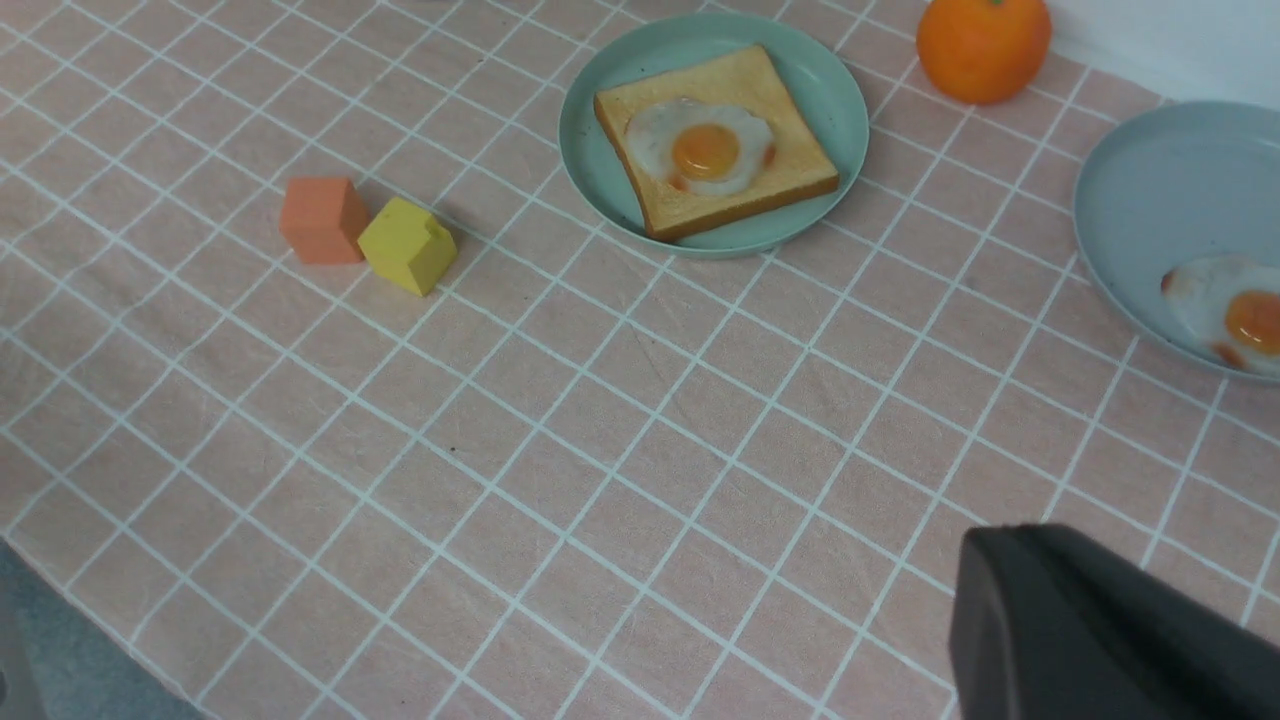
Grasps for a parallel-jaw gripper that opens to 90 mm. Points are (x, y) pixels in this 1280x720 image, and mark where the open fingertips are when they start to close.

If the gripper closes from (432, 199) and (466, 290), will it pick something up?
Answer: No

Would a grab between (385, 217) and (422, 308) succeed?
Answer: Yes

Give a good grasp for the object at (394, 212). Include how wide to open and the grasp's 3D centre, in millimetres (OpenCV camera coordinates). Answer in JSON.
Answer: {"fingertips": [[377, 312], [447, 206]], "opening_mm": 79, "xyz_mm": [-143, -69, 528]}

